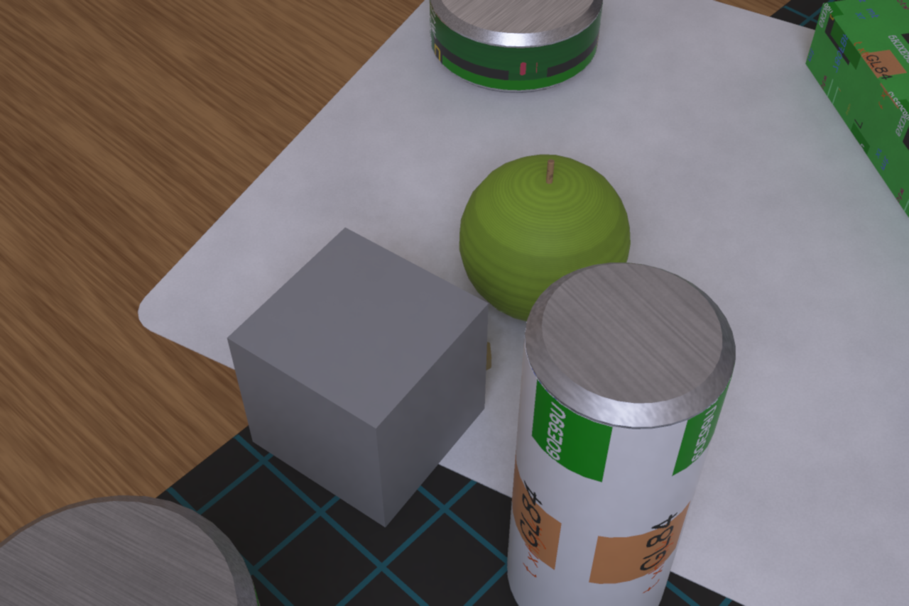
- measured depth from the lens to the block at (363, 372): 14 inches
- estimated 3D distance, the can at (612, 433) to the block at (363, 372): 4 inches
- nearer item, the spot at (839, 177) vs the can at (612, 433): the can at (612, 433)
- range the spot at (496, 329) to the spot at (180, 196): 48 inches
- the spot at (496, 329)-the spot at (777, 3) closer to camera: the spot at (496, 329)
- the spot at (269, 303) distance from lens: 15 inches
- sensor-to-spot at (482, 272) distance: 17 inches
